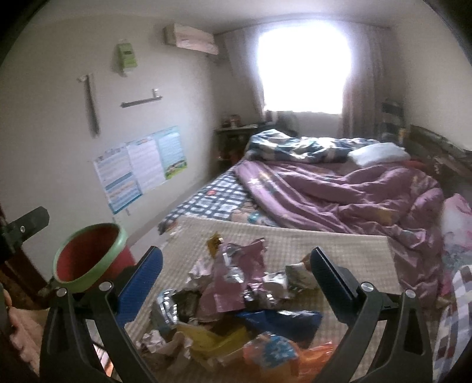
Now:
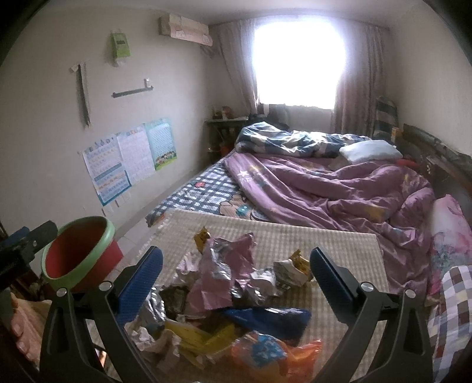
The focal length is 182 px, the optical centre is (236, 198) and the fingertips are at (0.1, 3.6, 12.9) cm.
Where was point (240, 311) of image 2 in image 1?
[252, 313]
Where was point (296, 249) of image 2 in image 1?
[307, 253]
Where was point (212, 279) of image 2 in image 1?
[224, 282]
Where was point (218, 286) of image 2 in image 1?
[230, 290]
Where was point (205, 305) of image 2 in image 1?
[217, 307]
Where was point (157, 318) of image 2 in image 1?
[169, 322]
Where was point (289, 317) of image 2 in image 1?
[300, 319]
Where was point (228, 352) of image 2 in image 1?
[240, 354]
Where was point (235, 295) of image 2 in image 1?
[247, 298]
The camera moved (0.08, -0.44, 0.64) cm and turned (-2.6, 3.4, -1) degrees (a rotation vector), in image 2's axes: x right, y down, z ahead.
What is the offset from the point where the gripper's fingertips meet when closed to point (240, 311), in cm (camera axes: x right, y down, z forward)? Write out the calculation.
Same point in image 1: (252, 313)
Lens distortion: too large to triangulate
Depth ≈ 18.9 cm
Right of the camera ≈ 0.5 cm
Down from the camera ≈ 13.6 cm
From the fingertips = (right, down, depth) − fingertips = (0.5, 13.6, 18.9) − (0.1, 3.6, 12.9) = (0.4, 10.0, 6.0) cm
Is that point where the fingertips would close? no
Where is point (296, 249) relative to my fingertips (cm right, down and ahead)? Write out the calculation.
Same point in image 1: (307, 253)
Lens distortion: small
Corrected for the turn = (307, 253) rotated by (2.6, -3.4, 1) degrees = (293, 244)
Disparity in y = 244 − 249 = -5 px, too small to triangulate
Depth ≈ 32.9 cm
Right of the camera ≈ 11.6 cm
Down from the camera ≈ 9.8 cm
From the fingertips = (right, down, depth) − fingertips = (11.6, 9.8, 32.9) − (0.1, 3.6, 12.9) = (11.5, 6.2, 20.0) cm
Is that point where the fingertips would close? no
